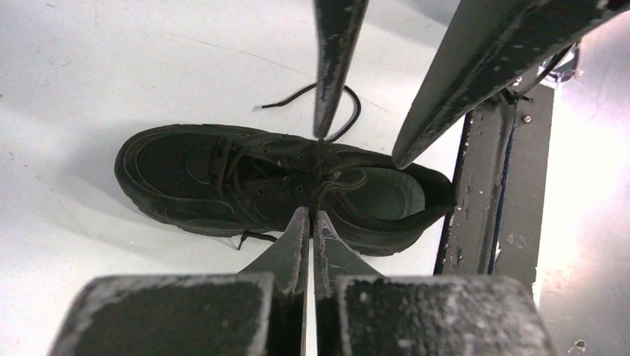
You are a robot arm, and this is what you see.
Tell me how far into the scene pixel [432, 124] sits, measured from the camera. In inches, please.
3.9 in
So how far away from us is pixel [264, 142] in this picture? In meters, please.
0.257 m
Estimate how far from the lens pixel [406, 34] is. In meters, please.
0.415 m
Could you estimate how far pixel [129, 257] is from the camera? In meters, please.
0.281 m
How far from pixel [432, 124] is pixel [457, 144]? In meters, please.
0.325 m
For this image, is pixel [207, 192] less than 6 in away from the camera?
No
